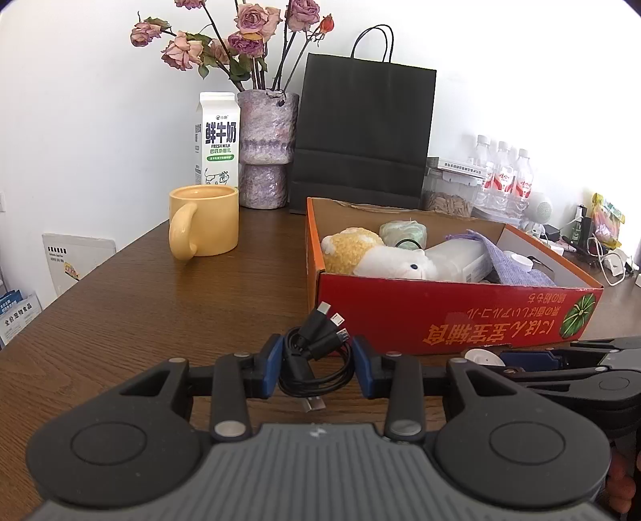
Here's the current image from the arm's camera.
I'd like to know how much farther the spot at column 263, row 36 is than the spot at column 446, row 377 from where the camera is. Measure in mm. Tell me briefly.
Something like 288 millimeters.

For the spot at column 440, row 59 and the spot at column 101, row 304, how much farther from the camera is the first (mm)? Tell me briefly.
Around 280 millimeters, I think.

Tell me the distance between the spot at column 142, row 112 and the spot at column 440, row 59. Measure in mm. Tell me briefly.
Straight line: 739 millimeters.

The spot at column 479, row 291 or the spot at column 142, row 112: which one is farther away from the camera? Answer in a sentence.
The spot at column 142, row 112 is more distant.

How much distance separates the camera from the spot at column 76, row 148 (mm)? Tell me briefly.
632 millimeters from the camera.

